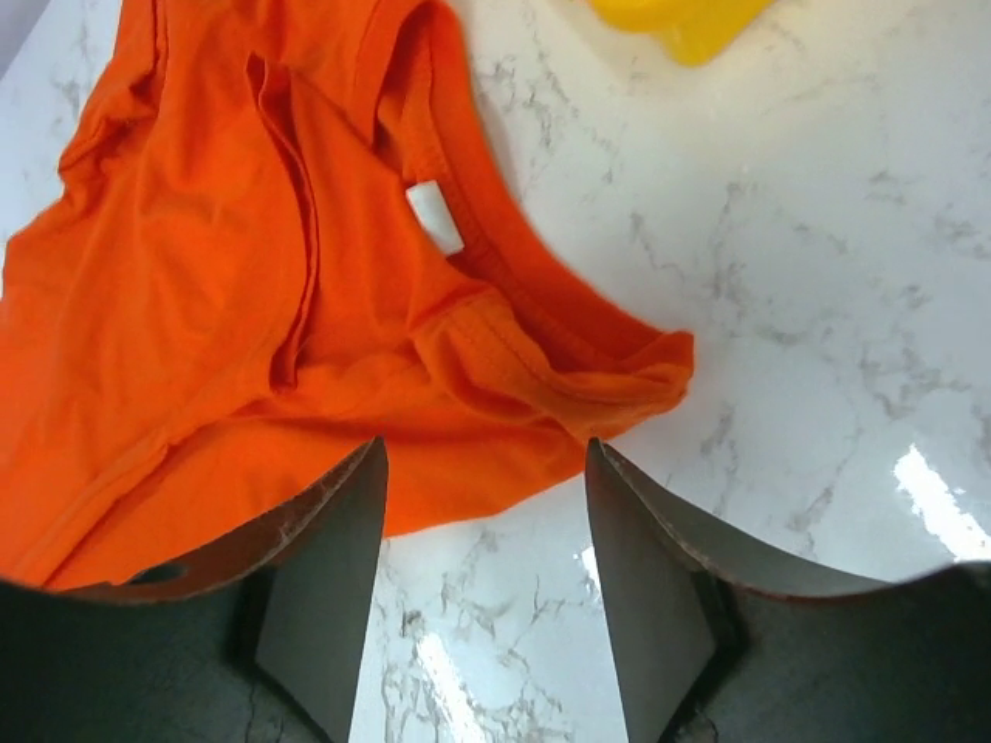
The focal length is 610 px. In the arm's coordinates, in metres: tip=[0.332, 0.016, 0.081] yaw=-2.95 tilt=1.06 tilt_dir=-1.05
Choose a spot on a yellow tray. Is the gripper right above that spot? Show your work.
Yellow tray: at (703, 27)
Going straight down, the gripper lands at: (577, 452)
Error right in the image ≈ 0.049 m
Error up in the image ≈ 0.124 m
Image right, in the arm's axes = (cos(yaw), sin(yaw)) = (cos(-2.95), sin(-2.95)) = (-0.982, -0.190)
Image up, in the arm's axes = (-sin(yaw), cos(yaw)) = (0.190, -0.982)
Move = error right × image right + error up × image up = 0.049 × (-0.982, -0.190) + 0.124 × (0.190, -0.982) = (-0.025, -0.131) m
Target = tip + move = (0.332, 0.016) + (-0.025, -0.131) = (0.307, -0.115) m
Distance to move = √((-0.025)² + (-0.131)²) = 0.133 m
Lined up (within 0.02 m)? 0.133 ≥ 0.02, so no
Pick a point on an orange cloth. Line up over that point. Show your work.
Orange cloth: at (233, 305)
Going straight down, the gripper lands at: (577, 452)
Error right in the image ≈ -0.175 m
Error up in the image ≈ 0.070 m
Image right, in the arm's axes = (cos(yaw), sin(yaw)) = (cos(-2.95), sin(-2.95)) = (-0.982, -0.190)
Image up, in the arm's axes = (-sin(yaw), cos(yaw)) = (0.190, -0.982)
Move = error right × image right + error up × image up = -0.175 × (-0.982, -0.190) + 0.070 × (0.190, -0.982) = (0.185, -0.035) m
Target = tip + move = (0.332, 0.016) + (0.185, -0.035) = (0.517, -0.019) m
Distance to move = √(0.185² + (-0.035)²) = 0.188 m
Lined up before moving (within 0.02 m)? 0.188 ≥ 0.02, so no
